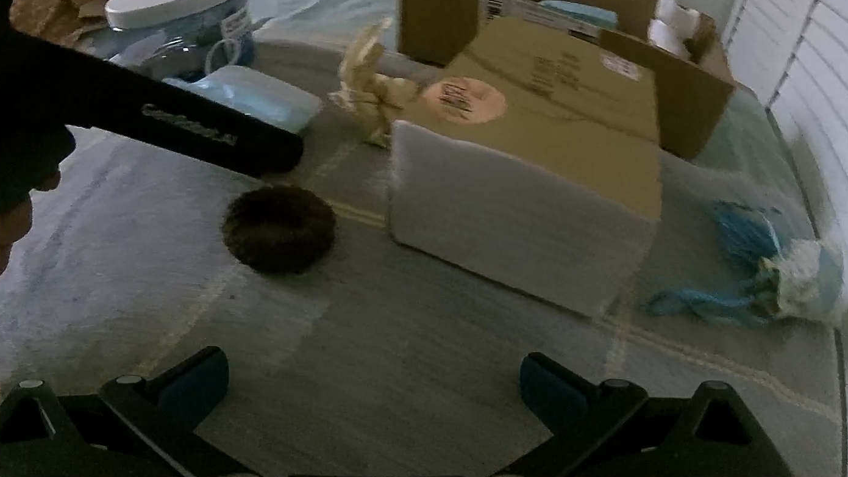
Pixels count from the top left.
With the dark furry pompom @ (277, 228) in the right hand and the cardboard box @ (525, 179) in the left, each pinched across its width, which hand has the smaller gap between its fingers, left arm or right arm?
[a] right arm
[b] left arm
a
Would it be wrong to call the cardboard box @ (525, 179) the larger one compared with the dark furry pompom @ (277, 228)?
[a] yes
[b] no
b
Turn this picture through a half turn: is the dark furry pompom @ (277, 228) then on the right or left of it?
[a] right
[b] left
a
